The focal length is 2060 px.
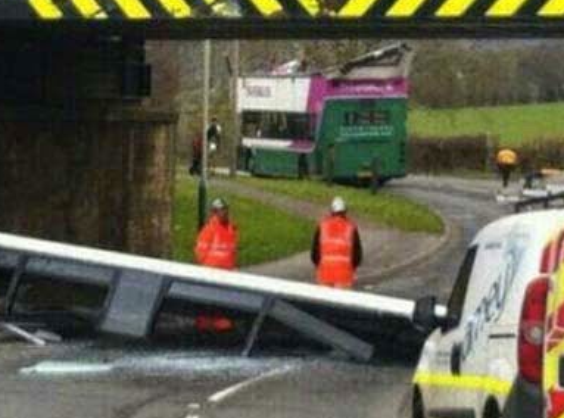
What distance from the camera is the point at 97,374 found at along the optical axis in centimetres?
2177

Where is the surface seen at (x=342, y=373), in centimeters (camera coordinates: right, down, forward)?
(68, 185, 2326)

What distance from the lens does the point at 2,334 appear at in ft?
82.6

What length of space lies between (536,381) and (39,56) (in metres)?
21.0

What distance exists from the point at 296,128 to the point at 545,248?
57818 millimetres

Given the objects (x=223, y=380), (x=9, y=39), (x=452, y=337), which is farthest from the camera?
(x=9, y=39)

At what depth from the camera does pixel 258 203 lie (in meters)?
54.9

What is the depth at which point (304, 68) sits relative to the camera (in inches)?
2747

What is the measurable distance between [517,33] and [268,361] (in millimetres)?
5571

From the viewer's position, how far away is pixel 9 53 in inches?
1206

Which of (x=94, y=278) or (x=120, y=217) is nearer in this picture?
(x=94, y=278)

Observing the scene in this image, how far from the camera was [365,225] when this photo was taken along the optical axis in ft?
174

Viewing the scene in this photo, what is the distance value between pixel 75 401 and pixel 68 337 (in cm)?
719

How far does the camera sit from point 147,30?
2797 cm

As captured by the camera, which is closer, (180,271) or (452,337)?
(452,337)

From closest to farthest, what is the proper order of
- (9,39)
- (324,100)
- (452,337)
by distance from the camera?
(452,337)
(9,39)
(324,100)

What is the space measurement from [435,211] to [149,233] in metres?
26.0

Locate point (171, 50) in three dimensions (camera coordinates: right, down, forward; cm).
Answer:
(-349, -501, 6517)

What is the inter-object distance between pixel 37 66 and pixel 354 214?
24.8 m

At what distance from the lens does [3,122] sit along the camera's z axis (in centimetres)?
2998

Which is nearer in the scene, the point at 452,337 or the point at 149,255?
the point at 452,337

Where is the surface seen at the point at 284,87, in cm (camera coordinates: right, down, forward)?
(10, -403, 6852)

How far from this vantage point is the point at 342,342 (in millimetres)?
24039
